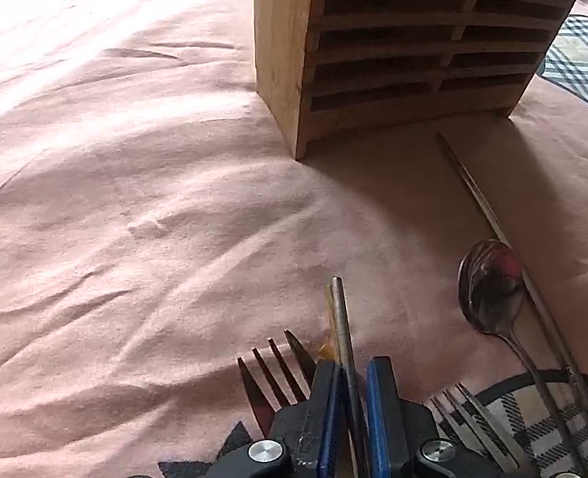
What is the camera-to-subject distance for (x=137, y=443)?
117mm

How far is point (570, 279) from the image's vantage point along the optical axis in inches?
6.39

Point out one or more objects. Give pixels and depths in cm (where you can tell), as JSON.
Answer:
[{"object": "thin grey metal chopstick", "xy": [343, 325], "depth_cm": 13.7}, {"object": "slatted wooden utensil holder", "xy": [411, 11], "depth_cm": 14.2}, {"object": "long thin metal rod", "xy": [500, 232]}, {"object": "dark-tined fork", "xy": [273, 376], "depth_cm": 13.4}, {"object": "pink tablecloth", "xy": [107, 197], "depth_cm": 16.9}, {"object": "shiny steel spoon", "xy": [490, 283], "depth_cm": 14.3}]

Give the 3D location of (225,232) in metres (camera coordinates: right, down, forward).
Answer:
(-0.027, -0.003, 0.165)

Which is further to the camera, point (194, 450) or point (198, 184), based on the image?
point (198, 184)

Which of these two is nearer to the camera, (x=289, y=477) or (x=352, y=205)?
(x=289, y=477)

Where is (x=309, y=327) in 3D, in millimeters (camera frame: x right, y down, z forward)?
(5, 31, 145)

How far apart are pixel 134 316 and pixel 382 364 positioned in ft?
0.283

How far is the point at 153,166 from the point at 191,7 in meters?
0.150

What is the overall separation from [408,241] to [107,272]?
11.8cm

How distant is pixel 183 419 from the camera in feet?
0.406

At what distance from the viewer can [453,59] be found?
0.174 meters

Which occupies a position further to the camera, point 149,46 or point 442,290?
point 149,46

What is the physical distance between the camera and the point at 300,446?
0.079 m

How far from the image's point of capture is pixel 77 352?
0.131 metres

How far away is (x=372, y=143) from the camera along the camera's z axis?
19.5 centimetres

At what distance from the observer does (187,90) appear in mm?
211

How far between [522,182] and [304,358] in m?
0.143
